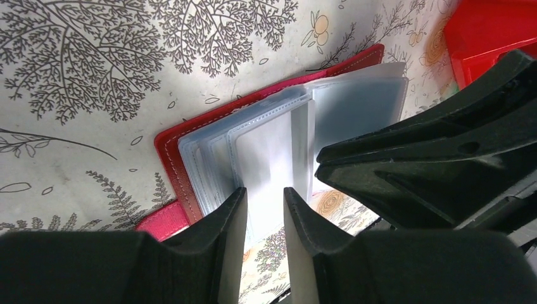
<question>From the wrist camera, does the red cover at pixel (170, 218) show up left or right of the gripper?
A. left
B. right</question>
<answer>A</answer>
